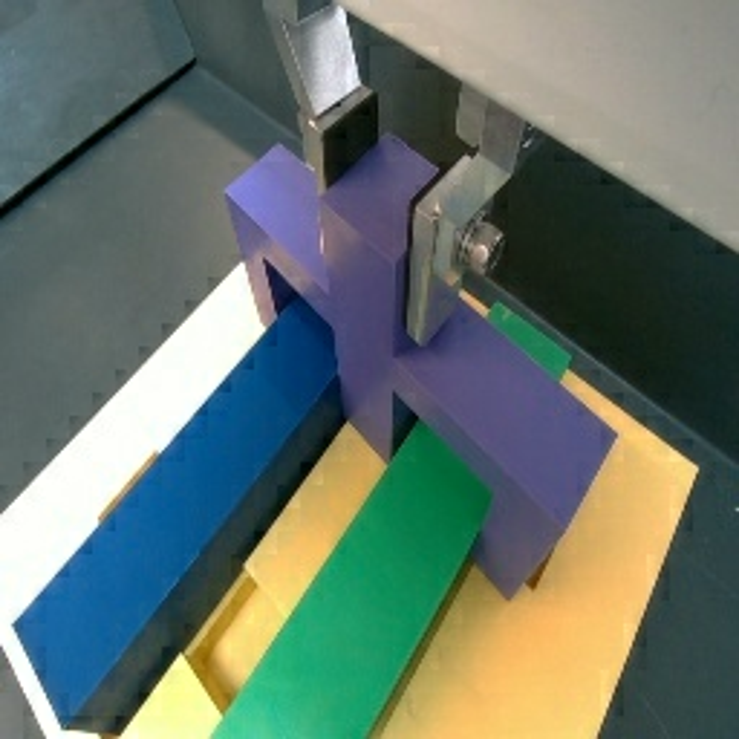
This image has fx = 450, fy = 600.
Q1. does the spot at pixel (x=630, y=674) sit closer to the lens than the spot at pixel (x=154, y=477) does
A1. No

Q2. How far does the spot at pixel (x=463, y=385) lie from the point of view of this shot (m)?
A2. Somewhere near 0.147 meters.

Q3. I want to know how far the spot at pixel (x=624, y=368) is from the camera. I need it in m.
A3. About 0.270 meters.

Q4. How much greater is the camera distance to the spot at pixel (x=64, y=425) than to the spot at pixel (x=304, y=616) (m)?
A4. 0.128 meters more distance.

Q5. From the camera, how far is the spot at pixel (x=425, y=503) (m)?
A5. 0.166 meters, roughly.

